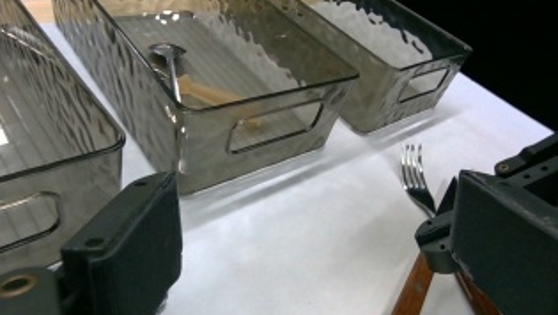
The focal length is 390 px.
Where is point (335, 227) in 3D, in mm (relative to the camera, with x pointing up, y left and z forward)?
(-52, -42, 282)

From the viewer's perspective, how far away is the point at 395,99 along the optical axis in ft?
1.202

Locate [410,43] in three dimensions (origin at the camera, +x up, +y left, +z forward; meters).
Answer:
(0.139, -0.160, 0.468)

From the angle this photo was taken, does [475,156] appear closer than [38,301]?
No

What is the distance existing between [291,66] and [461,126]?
22.4 centimetres

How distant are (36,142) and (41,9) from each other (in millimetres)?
203

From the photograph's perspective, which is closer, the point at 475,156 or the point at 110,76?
the point at 110,76

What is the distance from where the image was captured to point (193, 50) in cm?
40.4

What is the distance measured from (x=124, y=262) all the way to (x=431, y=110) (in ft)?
1.448

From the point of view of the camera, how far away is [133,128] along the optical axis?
0.284m

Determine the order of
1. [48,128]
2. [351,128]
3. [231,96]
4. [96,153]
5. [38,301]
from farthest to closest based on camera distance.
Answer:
[351,128] → [231,96] → [48,128] → [96,153] → [38,301]

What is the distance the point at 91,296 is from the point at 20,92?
29.1 centimetres

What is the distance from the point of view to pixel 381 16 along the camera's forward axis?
488 millimetres

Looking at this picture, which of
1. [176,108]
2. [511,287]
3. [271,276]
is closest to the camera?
[511,287]

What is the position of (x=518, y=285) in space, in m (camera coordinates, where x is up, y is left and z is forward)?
(-0.026, -0.049, 0.077)

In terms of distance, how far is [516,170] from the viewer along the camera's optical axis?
8.60 inches

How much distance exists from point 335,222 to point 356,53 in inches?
6.16

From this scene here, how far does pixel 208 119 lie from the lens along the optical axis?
0.736 feet

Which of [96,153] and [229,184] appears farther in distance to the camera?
[229,184]

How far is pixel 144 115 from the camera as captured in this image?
26.1cm

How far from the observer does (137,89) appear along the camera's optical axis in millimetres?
260

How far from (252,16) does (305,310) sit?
0.919 feet

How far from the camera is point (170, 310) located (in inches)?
8.17
